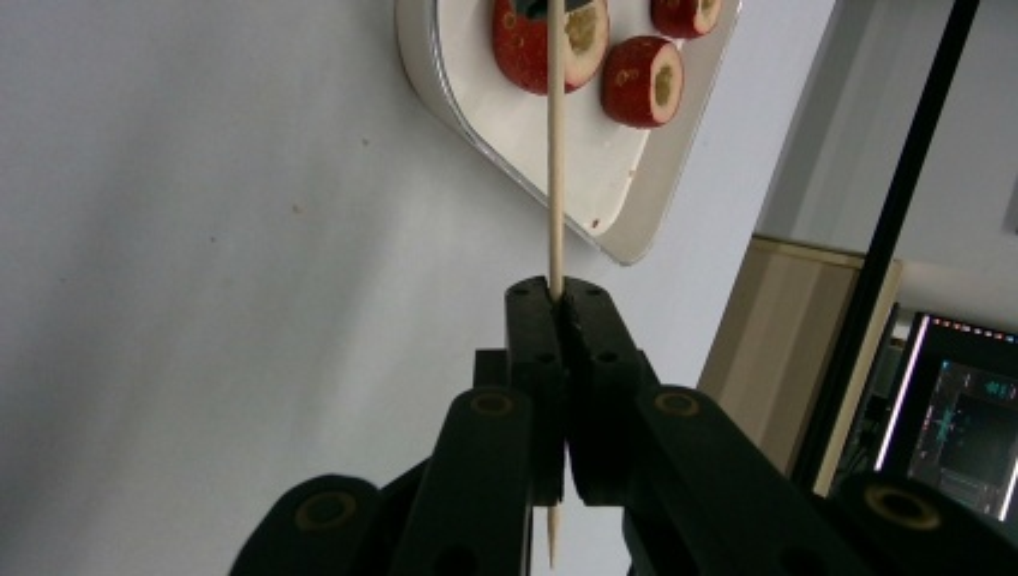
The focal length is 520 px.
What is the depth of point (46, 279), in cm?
7.7
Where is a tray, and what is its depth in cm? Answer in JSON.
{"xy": [625, 229], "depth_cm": 21.5}
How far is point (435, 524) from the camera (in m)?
0.05
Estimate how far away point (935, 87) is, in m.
1.04
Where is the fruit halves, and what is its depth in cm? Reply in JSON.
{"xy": [642, 78], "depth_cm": 16.8}
